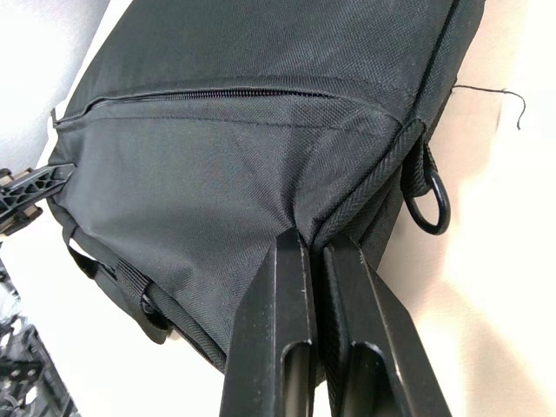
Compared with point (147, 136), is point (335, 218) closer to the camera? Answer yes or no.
Yes
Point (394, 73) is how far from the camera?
Approx. 9.3 cm
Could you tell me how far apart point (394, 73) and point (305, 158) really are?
Approx. 3.4 cm
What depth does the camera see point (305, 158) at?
Approx. 10.0 cm
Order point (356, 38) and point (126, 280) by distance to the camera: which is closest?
Point (356, 38)
